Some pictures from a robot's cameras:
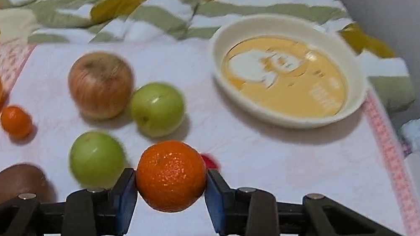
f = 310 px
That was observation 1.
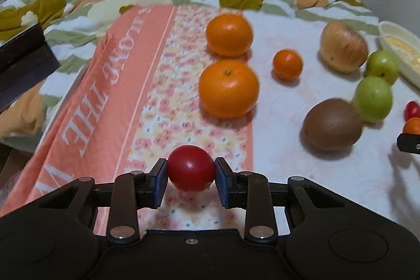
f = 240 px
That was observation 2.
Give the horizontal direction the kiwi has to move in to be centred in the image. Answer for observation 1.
right

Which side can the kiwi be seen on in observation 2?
right

